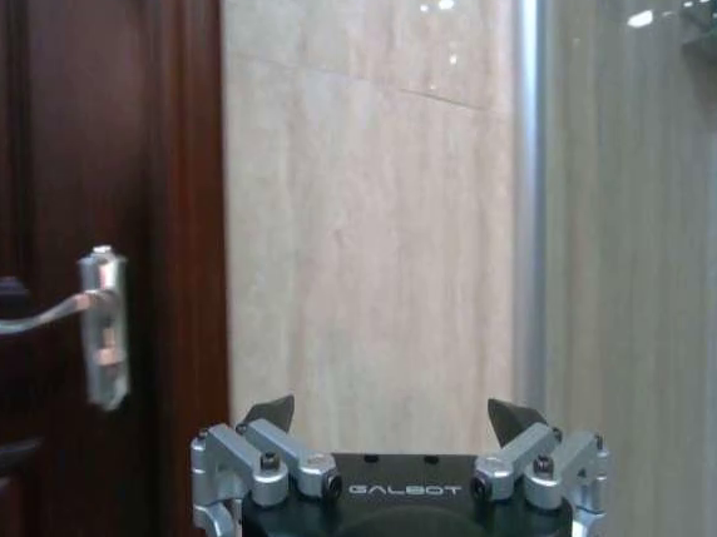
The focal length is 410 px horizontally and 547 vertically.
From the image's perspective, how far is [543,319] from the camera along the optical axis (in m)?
0.71

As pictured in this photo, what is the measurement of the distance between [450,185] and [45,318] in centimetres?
56.2

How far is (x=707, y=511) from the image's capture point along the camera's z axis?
1.16 meters

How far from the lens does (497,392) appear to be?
70.9 centimetres

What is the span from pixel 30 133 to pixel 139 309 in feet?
0.63

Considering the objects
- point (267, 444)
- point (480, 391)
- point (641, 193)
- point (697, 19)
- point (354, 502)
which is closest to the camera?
point (354, 502)

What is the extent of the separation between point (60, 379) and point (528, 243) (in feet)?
2.32

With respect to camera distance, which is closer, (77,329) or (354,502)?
(354,502)

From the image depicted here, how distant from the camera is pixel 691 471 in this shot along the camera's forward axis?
1.15 meters

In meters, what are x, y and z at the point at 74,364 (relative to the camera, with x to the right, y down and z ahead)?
(-0.348, 0.089, 0.505)

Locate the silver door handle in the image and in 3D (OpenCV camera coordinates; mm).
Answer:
[103, 326], at (-316, 54, 511)

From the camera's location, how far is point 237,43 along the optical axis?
0.49 m

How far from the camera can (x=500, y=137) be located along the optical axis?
0.71 meters

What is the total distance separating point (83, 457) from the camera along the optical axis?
51.0 centimetres

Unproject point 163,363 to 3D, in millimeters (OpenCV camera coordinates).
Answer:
(-229, 84, 484)

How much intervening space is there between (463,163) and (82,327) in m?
0.57

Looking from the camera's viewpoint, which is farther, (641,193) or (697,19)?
(697,19)

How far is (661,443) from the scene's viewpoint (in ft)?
3.43
